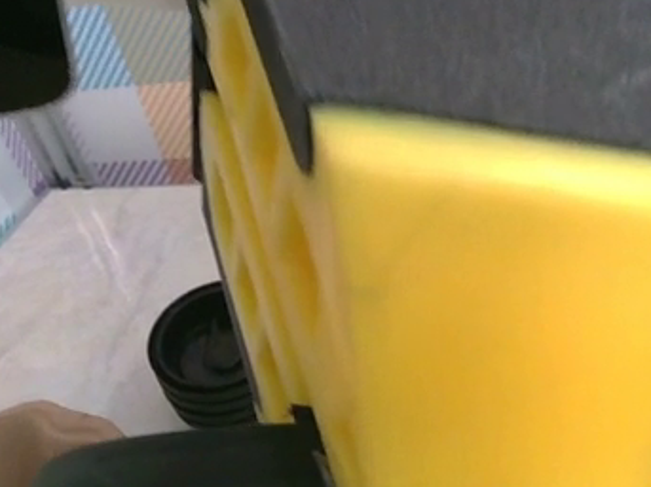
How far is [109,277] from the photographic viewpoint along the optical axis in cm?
63.6

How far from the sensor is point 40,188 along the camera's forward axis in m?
0.824

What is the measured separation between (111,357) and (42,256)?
0.584 feet

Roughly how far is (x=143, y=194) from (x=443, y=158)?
0.713 metres

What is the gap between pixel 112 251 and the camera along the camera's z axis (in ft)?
2.180

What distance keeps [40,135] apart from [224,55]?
789mm

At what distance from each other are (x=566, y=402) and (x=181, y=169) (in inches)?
31.17

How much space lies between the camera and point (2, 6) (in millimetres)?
103

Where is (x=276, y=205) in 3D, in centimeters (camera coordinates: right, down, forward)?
(-0.4, -0.3, 6.1)

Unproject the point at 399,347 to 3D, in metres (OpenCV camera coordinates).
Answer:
(0.005, 0.007, 0.049)

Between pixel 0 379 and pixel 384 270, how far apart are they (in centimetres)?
57.5

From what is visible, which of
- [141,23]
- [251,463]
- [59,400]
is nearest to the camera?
[251,463]

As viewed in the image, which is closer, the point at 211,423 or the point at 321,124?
the point at 321,124

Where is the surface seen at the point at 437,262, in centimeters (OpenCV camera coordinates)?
(0.7, 0.1, 4.7)

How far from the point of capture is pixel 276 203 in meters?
0.061

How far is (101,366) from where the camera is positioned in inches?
21.51

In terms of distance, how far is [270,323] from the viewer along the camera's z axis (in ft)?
0.257

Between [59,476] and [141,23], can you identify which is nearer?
[59,476]

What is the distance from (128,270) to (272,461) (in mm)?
586

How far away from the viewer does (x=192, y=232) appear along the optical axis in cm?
66.2

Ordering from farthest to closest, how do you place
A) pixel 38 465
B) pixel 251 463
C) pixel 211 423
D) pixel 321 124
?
pixel 211 423
pixel 38 465
pixel 251 463
pixel 321 124

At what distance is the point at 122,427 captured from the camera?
1.626 ft

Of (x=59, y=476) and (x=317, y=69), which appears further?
(x=59, y=476)
